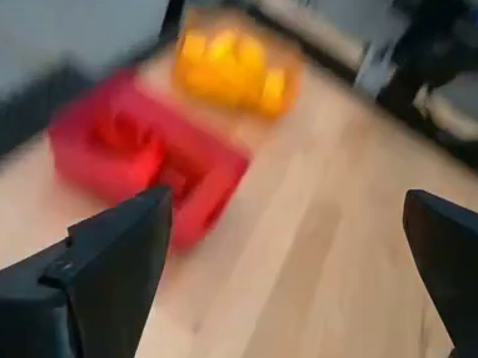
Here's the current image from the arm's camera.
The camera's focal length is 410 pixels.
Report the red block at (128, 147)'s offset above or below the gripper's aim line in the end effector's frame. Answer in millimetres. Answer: 111 millimetres down
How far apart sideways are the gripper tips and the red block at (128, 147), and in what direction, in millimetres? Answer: 158 millimetres left
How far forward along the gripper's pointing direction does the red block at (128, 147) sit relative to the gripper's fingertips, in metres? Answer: 0.327 metres
